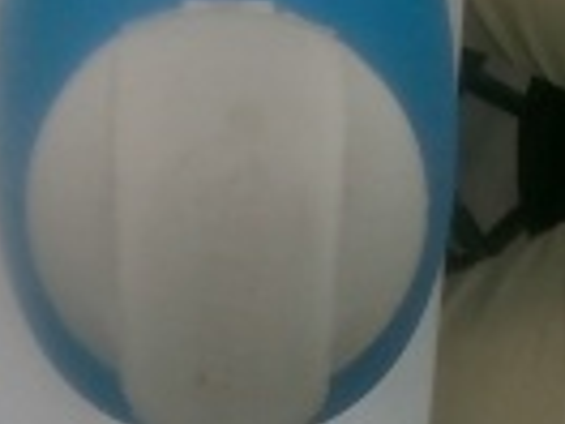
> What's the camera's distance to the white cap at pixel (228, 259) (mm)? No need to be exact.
80
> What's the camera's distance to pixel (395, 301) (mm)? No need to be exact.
92
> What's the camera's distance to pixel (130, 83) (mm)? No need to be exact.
80
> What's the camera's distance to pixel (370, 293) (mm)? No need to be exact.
88
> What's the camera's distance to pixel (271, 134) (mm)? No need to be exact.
78
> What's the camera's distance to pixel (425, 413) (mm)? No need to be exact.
383
